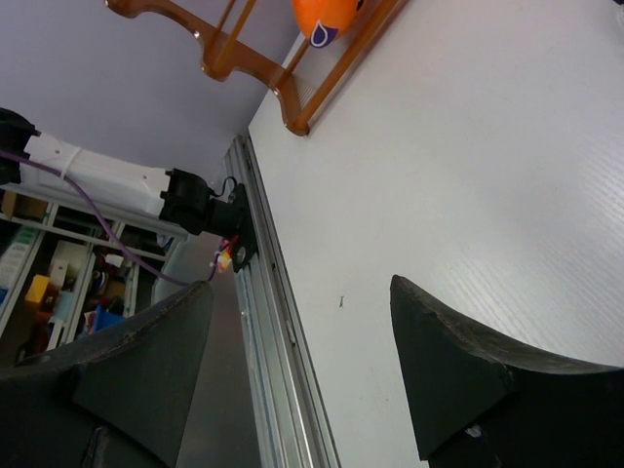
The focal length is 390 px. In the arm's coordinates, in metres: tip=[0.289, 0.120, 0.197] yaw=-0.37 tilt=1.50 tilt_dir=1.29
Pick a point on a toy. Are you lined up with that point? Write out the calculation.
Toy: pixel (324, 19)
Where the gripper would land if lowered vertically: (528, 361)
Error right in the image ~ -0.075 m
Error up in the image ~ 0.418 m
Image right, in the arm's axes = (cos(yaw), sin(yaw)) = (cos(-0.37), sin(-0.37)) = (0.932, -0.362)
Image up, in the arm's axes = (-sin(yaw), cos(yaw)) = (0.362, 0.932)
Move = error right * image right + error up * image up = -0.075 * (0.932, -0.362) + 0.418 * (0.362, 0.932) = (0.081, 0.417) m
Goal = tip + move = (0.289, 0.120) + (0.081, 0.417) = (0.370, 0.537) m
Distance to move = sqrt(0.081**2 + 0.417**2) = 0.425 m
Lined up (within 0.02 m)? 0.425 >= 0.02, so no
